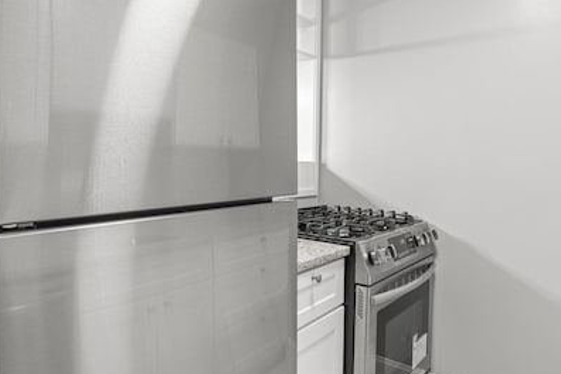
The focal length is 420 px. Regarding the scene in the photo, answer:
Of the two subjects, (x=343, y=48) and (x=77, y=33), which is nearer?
(x=77, y=33)

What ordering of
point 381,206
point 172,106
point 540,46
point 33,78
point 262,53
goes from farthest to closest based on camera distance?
point 381,206
point 540,46
point 262,53
point 172,106
point 33,78

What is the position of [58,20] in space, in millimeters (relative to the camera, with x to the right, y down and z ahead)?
(-360, -271, 667)

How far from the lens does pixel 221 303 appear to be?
1.00 meters

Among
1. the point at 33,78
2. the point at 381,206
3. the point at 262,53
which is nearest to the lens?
the point at 33,78

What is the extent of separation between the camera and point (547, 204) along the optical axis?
2.07 meters

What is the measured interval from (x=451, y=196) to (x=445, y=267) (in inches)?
15.5

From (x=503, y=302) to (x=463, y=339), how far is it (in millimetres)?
301

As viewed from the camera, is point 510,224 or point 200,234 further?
point 510,224

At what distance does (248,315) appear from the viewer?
3.55ft

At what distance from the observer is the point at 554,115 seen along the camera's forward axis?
6.65 ft

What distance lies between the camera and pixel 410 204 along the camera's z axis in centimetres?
248

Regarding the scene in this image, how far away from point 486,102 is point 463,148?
261mm

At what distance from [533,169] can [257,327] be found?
1.70 m

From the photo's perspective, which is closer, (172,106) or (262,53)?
(172,106)

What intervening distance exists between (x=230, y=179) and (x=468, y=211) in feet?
5.65

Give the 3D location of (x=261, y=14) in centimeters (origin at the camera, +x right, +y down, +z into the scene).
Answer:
(-5, -44, 106)

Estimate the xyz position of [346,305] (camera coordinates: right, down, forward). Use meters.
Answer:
(0.27, 0.49, 1.80)

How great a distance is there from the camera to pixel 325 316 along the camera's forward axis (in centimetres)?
167

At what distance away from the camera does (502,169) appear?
219 centimetres

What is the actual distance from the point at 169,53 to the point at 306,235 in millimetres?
1260

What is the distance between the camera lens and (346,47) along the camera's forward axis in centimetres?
271

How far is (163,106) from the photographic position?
84 centimetres
